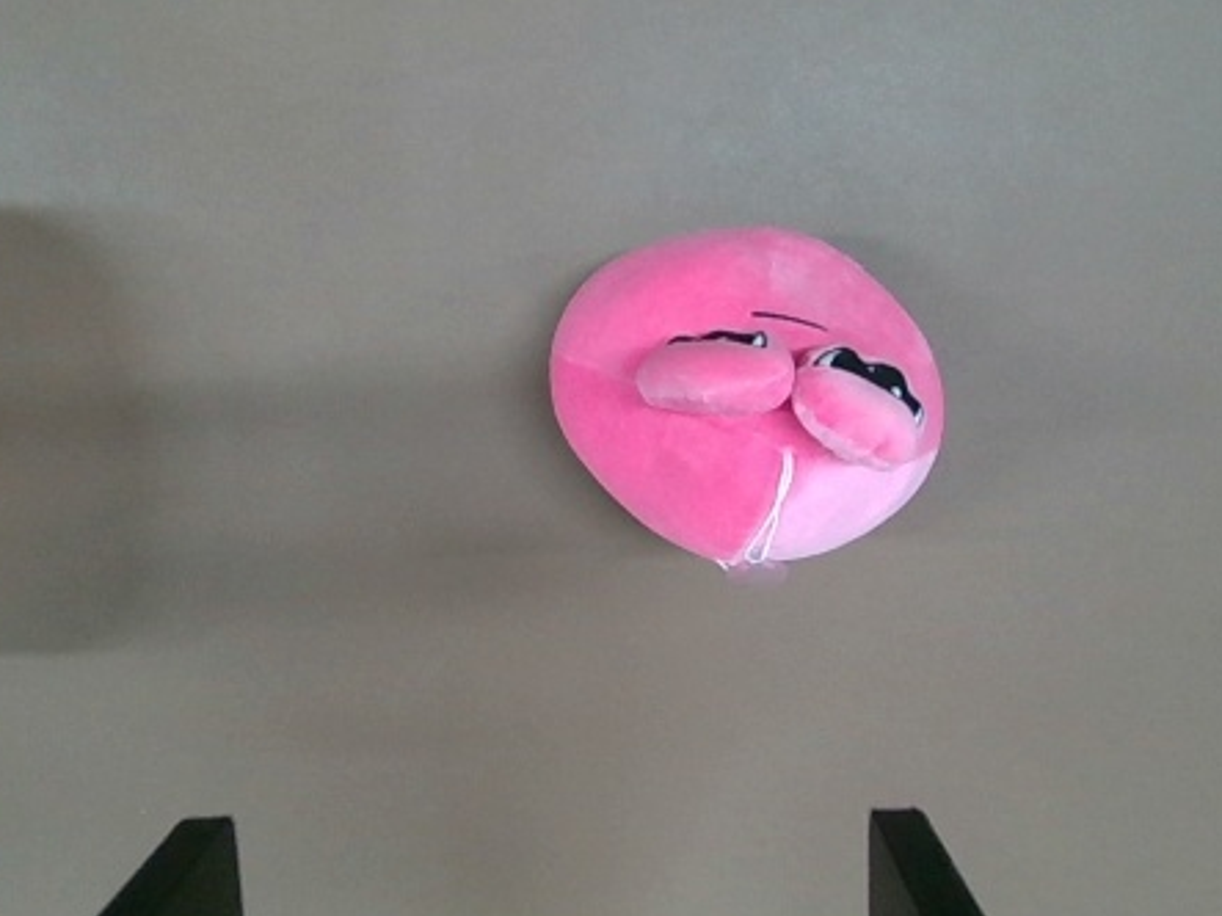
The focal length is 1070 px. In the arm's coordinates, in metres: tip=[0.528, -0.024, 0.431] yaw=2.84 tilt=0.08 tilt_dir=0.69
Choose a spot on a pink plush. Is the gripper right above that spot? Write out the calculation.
Pink plush: at (746, 390)
Where the gripper would land: (627, 447)
Error right in the picture: about 0.048 m
Error up in the picture: about 0.034 m
Picture right, in the arm's axes = (cos(yaw), sin(yaw)) = (cos(2.84), sin(2.84)) = (-0.955, 0.297)
Picture up, in the arm's axes = (-sin(yaw), cos(yaw)) = (-0.297, -0.955)
Move = error right * picture right + error up * picture up = 0.048 * (-0.955, 0.297) + 0.034 * (-0.297, -0.955) = (-0.056, -0.018) m
New position = tip + move = (0.528, -0.024) + (-0.056, -0.018) = (0.472, -0.042) m
Length of the move = sqrt((-0.056)^2 + (-0.018)^2) = 0.059 m
Lined up (within 0.02 m)? 0.059 >= 0.02, so no
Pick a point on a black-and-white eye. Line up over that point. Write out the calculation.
Black-and-white eye: at (837, 357)
Where the gripper would land: (627, 447)
Error right in the picture: about 0.086 m
Error up in the picture: about 0.043 m
Picture right, in the arm's axes = (cos(yaw), sin(yaw)) = (cos(2.84), sin(2.84)) = (-0.955, 0.297)
Picture up, in the arm's axes = (-sin(yaw), cos(yaw)) = (-0.297, -0.955)
Move = error right * picture right + error up * picture up = 0.086 * (-0.955, 0.297) + 0.043 * (-0.297, -0.955) = (-0.095, -0.016) m
New position = tip + move = (0.528, -0.024) + (-0.095, -0.016) = (0.433, -0.040) m
Length of the move = sqrt((-0.095)^2 + (-0.016)^2) = 0.096 m
Lined up to begin with (within 0.02 m)? 0.096 >= 0.02, so no
